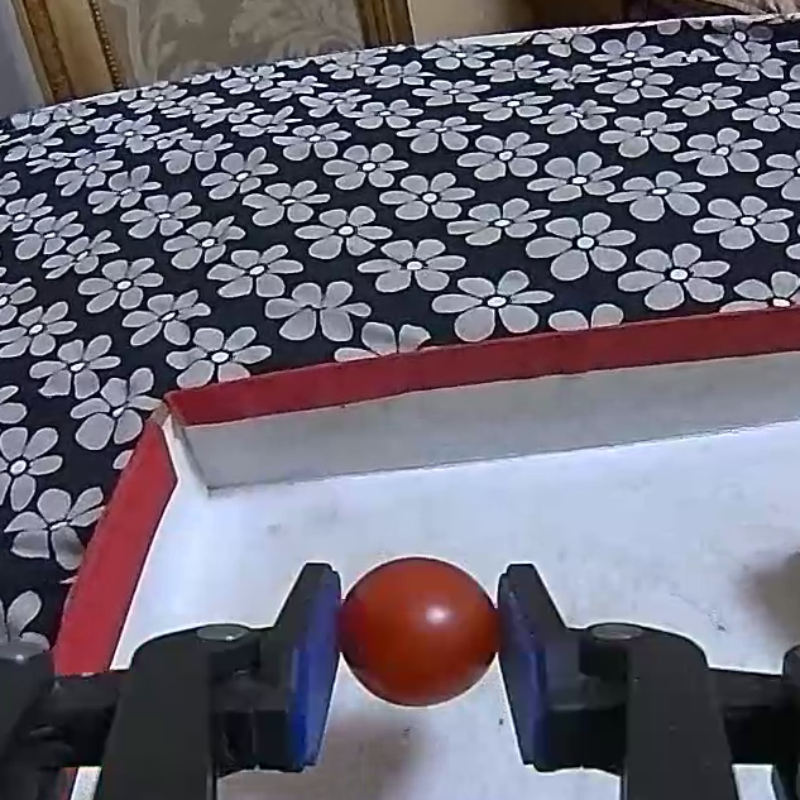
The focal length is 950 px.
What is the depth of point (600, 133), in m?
0.402
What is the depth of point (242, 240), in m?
0.382
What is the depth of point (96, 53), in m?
0.826
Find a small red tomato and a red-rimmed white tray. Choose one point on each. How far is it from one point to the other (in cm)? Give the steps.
Small red tomato: pixel (416, 628), depth ≈ 13.3 cm
Red-rimmed white tray: pixel (655, 464), depth ≈ 23.7 cm
Offset in the image plane ≈ 6.2 cm
Depth offset = 23.7 − 13.3 = 10.4 cm
Straight-line distance = √(offset in the image plane² + depth offset²) = √(6.2² + 10.4²) = 12.1 cm
